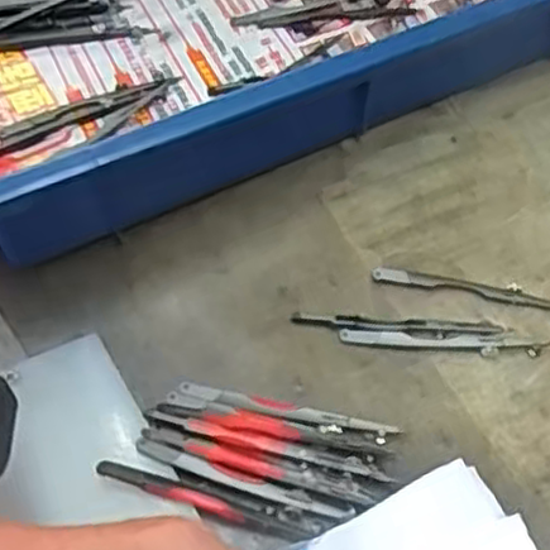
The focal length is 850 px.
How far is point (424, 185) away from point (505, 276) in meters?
0.07

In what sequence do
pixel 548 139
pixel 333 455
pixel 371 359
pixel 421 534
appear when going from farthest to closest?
pixel 548 139, pixel 371 359, pixel 333 455, pixel 421 534

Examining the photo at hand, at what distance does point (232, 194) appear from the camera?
47.6cm

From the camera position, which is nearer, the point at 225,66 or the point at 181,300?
the point at 181,300

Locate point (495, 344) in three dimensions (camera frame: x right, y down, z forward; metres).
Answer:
(0.109, 0.034, 0.416)

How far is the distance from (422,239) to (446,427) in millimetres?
106

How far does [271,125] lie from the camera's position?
0.43m

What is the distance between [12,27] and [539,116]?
1.072ft

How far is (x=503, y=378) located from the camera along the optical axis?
1.344 feet

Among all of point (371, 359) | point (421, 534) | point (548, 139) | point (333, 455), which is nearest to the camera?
point (421, 534)

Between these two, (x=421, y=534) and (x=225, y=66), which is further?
(x=225, y=66)

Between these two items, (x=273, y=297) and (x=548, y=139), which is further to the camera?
(x=548, y=139)

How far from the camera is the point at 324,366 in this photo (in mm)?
417

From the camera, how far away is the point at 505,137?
0.49 m

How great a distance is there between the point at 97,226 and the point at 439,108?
21.4cm

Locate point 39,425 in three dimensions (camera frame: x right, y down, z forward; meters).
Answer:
(-0.103, 0.066, 0.395)

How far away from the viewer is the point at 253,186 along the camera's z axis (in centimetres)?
48.0

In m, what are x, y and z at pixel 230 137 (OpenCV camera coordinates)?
(-0.022, -0.069, 0.424)

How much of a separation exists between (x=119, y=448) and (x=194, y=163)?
143mm

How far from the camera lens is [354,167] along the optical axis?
482 millimetres

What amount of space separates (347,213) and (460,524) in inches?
7.57

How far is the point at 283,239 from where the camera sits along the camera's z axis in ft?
1.50

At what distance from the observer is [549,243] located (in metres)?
0.45
